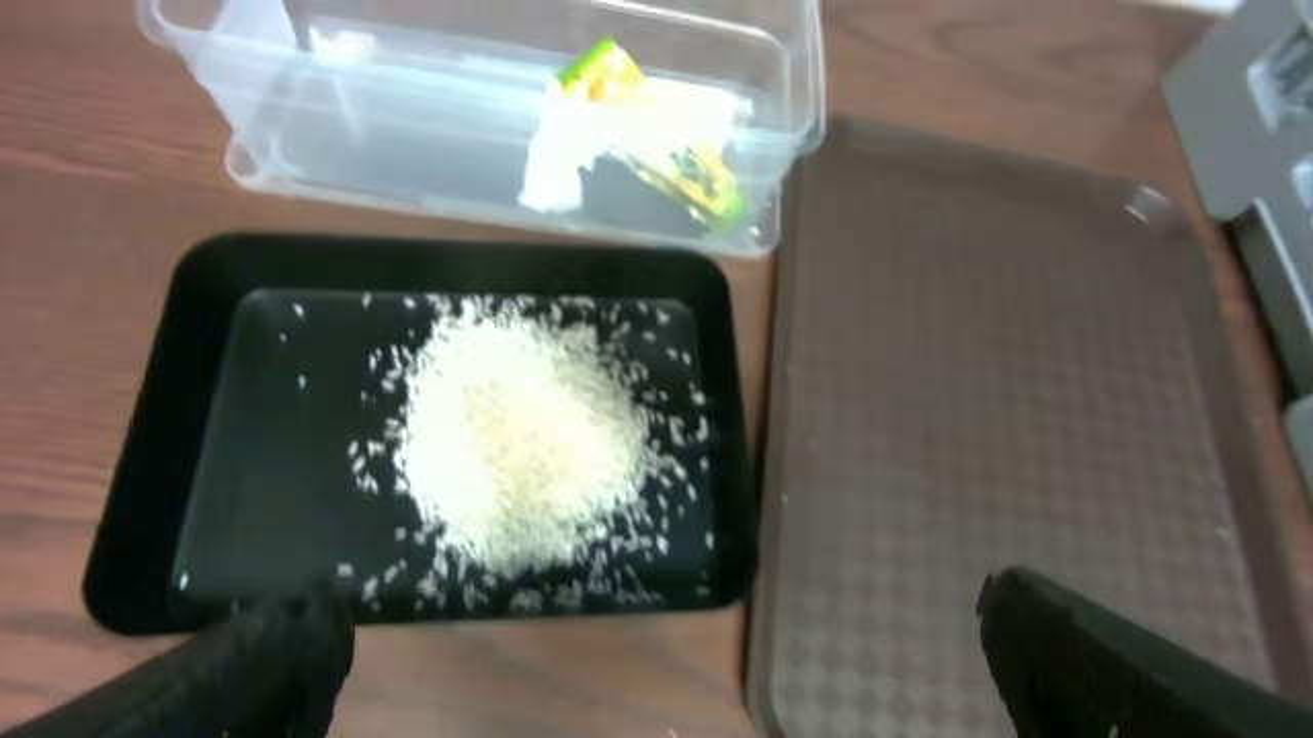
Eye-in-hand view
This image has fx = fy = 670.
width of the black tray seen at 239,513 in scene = 18.5 cm
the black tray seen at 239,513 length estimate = 27.2 cm
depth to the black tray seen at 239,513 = 30.5 cm
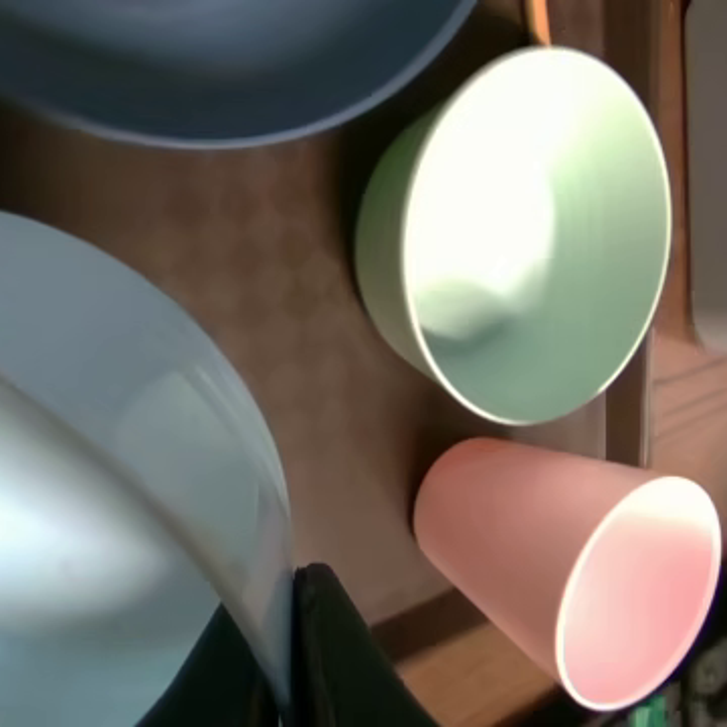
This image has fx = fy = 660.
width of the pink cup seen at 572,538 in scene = 6.7 cm
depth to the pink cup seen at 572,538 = 19.1 cm
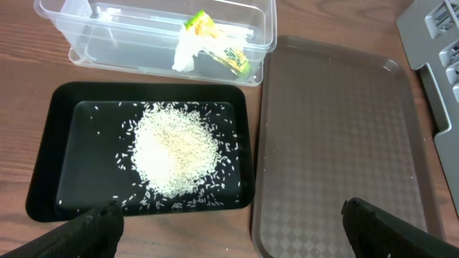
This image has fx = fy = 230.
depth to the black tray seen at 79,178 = 31.4 cm
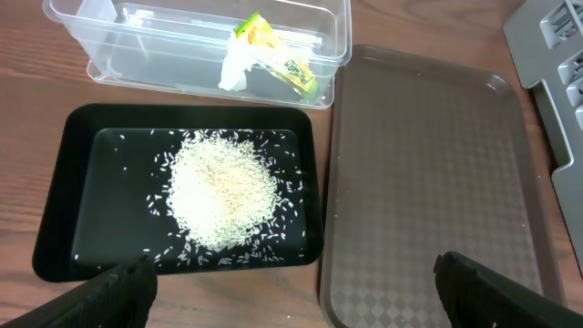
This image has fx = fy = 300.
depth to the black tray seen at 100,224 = 31.4 cm
